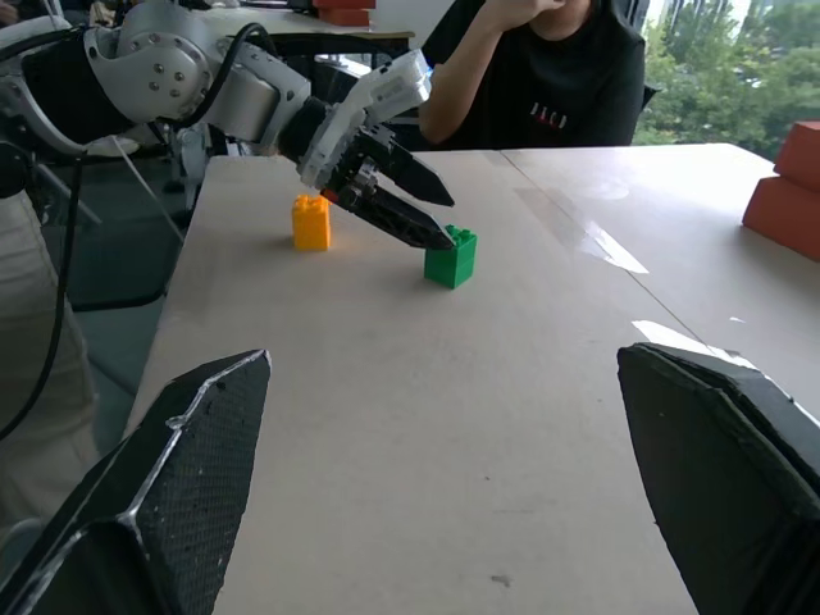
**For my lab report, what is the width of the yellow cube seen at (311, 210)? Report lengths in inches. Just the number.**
1.2

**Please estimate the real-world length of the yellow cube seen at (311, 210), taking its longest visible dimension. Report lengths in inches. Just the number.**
1.8

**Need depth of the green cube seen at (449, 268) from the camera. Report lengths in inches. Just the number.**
15.8

